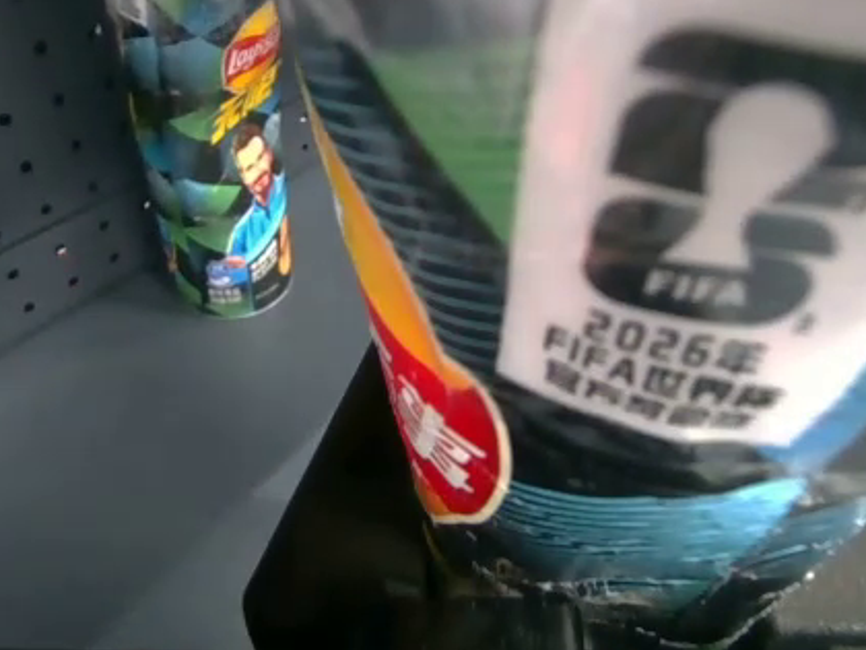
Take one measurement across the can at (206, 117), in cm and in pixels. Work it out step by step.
True span ≈ 5.9 cm
Edge pixels: (135, 133), (279, 102)
Span in the image = √((279 − 135)² + (133 − 102)²) = 147 px
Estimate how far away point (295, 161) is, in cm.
45.1
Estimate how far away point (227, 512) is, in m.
0.304
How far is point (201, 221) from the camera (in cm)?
30.6
